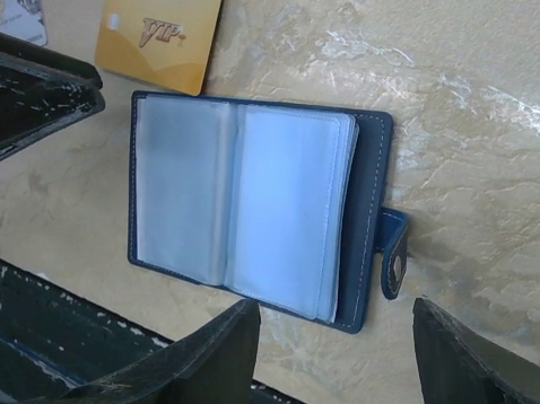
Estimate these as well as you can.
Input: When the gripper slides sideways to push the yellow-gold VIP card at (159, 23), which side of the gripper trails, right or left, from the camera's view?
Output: Right.
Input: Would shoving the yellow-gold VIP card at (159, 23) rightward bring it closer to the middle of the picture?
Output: Yes.
